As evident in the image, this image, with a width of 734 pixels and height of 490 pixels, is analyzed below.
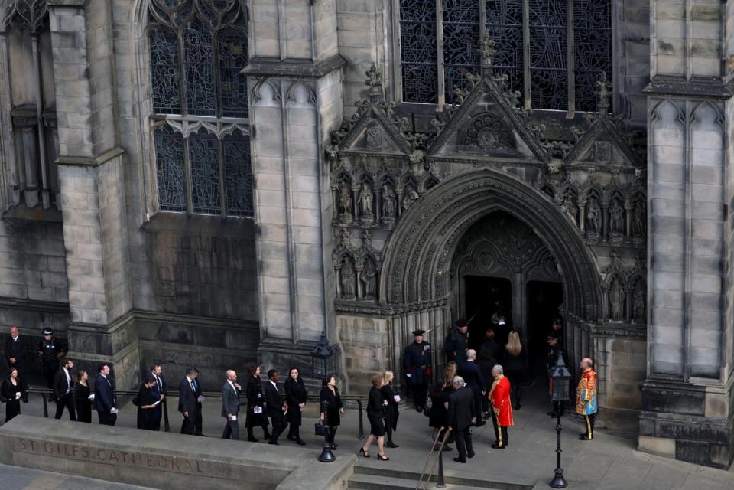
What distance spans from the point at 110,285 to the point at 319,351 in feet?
18.5

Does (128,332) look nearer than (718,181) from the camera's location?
No

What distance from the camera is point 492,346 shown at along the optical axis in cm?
3275

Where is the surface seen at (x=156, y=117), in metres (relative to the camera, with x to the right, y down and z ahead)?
(-4.17, -2.52, 34.62)

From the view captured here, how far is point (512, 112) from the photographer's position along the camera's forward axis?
101ft

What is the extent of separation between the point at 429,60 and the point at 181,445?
8385mm

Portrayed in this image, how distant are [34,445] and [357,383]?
618cm

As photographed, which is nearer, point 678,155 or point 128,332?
point 678,155

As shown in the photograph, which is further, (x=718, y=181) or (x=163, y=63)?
(x=163, y=63)

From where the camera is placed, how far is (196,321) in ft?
115

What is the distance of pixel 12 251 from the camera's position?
119ft

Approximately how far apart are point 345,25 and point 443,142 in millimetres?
2976

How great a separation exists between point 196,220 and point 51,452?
5525 mm

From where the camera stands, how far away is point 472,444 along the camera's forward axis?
104 ft

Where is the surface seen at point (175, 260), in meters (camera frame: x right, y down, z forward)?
(-3.83, 0.31, 35.00)

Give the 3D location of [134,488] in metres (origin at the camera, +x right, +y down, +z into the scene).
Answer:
(-4.22, 4.42, 31.80)

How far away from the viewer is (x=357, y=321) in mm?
33312

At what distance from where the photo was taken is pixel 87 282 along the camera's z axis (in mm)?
34750

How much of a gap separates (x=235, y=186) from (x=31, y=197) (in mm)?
4589

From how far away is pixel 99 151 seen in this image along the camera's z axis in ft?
112

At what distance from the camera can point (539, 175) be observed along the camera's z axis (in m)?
30.9
